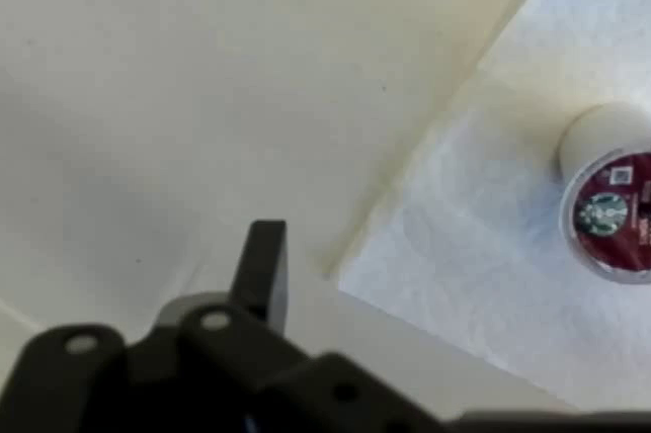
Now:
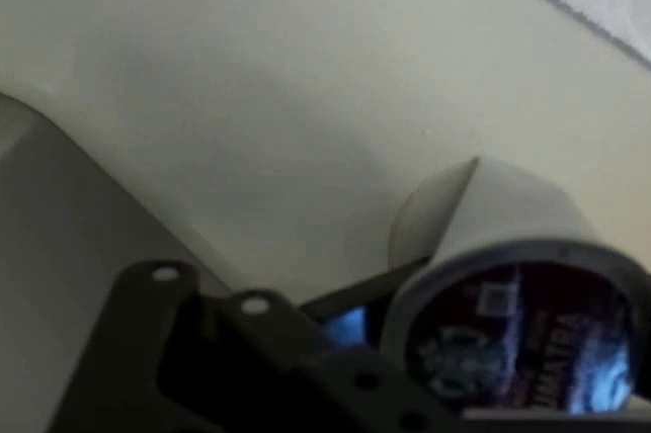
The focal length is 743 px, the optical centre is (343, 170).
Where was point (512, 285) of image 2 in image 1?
moved
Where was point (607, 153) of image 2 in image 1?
hidden
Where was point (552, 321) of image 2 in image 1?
moved
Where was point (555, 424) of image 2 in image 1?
on the gripper
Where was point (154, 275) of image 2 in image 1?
on the gripper
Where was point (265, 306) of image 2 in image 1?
on the gripper
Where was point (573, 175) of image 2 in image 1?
out of view
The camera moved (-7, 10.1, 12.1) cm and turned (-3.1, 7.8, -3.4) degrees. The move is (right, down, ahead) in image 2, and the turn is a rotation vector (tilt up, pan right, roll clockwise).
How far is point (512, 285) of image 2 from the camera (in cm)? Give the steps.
Same point in image 1: it moved, so can't triangulate
Estimated depth ≈ 13.4 cm
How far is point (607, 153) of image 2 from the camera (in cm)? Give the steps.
Same point in image 1: hidden, so can't triangulate
Estimated depth ≈ 21.6 cm
